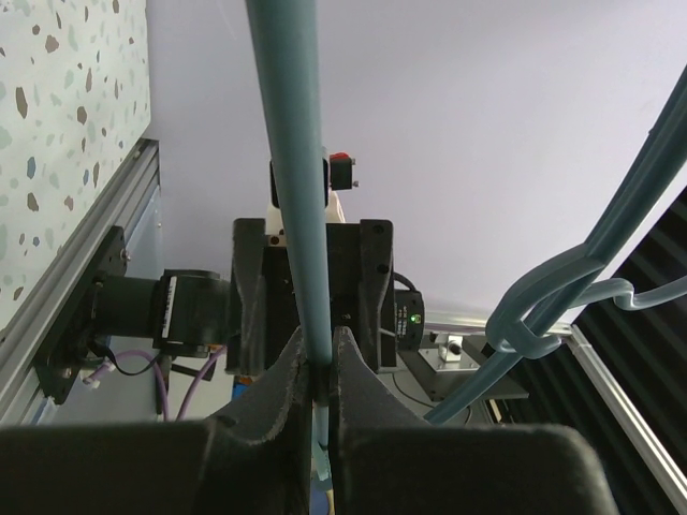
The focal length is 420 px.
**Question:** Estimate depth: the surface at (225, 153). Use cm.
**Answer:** 66 centimetres

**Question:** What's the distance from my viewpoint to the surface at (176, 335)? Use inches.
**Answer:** 16 inches

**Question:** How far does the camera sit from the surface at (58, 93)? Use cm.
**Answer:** 33 centimetres

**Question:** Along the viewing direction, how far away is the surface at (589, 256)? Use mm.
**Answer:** 121 millimetres

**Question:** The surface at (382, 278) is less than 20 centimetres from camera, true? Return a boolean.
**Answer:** false

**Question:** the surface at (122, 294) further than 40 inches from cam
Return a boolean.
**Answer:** false

